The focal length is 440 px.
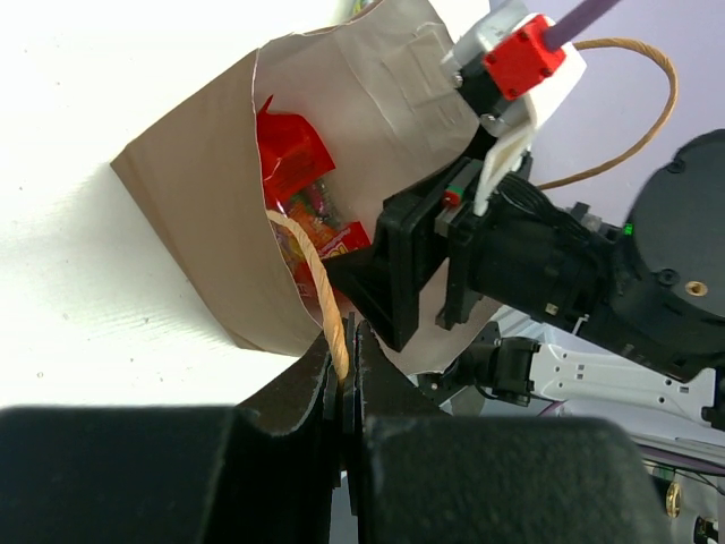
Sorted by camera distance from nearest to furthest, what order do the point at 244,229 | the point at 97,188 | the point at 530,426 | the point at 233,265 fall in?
the point at 530,426
the point at 244,229
the point at 233,265
the point at 97,188

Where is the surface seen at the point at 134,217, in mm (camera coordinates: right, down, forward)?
(-207, -51, 385)

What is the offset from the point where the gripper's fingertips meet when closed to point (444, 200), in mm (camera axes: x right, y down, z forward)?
(41, -58, 49)

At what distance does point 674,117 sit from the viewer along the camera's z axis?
63.7 cm

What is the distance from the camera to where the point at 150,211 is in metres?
0.37

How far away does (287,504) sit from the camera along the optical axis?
64 millimetres

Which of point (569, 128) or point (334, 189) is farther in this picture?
point (569, 128)

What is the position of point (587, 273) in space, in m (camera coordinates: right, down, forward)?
(0.097, -0.001, 0.195)

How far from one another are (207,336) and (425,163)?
0.27 m

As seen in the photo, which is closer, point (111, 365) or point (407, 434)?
point (407, 434)

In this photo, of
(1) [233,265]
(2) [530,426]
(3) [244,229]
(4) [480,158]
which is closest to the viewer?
(2) [530,426]

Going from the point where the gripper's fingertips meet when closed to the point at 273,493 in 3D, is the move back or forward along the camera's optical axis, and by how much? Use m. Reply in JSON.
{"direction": "back", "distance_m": 0.093}

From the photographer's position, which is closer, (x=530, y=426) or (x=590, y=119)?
(x=530, y=426)

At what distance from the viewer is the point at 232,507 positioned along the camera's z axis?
0.04 metres

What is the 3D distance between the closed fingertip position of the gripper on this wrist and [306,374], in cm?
4.6

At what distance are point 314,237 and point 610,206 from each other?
581mm

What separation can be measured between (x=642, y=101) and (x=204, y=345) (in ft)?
2.30

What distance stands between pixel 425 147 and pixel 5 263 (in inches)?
12.67

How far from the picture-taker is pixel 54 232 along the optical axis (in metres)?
0.35

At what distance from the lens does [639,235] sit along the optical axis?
0.14 meters

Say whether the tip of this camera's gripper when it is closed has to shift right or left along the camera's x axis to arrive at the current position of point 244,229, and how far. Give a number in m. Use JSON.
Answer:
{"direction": "left", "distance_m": 0.071}

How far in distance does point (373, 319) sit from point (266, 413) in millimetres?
177

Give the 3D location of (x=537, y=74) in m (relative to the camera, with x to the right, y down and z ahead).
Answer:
(0.058, -0.070, 0.151)

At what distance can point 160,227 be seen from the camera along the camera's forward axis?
0.38m

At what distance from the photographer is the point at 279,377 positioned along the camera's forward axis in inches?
3.96

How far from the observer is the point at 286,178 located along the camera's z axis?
0.35 meters

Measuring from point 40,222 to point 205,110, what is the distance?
0.646ft
